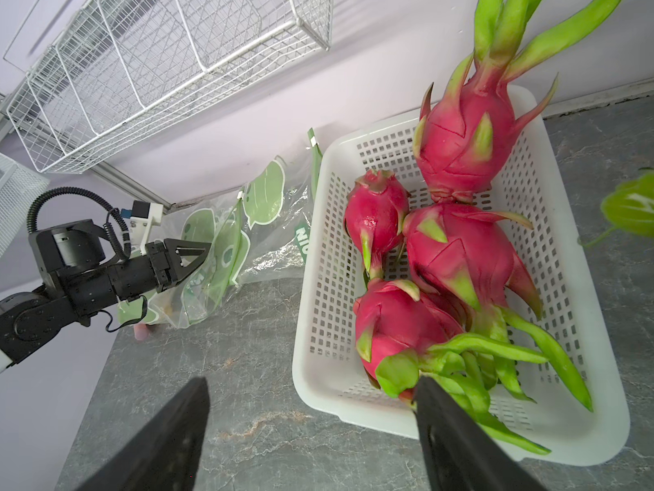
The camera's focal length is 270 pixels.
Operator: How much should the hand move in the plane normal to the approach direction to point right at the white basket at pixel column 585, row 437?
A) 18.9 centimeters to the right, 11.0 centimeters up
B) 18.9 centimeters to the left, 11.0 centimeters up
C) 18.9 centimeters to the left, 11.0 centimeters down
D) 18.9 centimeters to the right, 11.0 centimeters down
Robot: D) 18.9 centimeters to the right, 11.0 centimeters down
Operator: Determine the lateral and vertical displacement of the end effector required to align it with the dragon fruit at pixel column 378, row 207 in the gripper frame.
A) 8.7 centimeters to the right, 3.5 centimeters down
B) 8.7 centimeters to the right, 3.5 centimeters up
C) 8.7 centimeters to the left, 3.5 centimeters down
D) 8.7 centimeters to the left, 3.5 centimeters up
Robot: A) 8.7 centimeters to the right, 3.5 centimeters down
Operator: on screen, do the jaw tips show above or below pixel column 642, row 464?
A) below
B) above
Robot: B) above
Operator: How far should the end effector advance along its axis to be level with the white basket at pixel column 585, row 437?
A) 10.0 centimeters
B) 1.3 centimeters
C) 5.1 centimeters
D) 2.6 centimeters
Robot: C) 5.1 centimeters
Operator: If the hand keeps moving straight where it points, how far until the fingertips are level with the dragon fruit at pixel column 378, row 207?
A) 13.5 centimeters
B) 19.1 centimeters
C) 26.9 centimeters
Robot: C) 26.9 centimeters
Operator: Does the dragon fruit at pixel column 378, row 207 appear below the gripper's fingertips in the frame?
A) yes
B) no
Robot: B) no
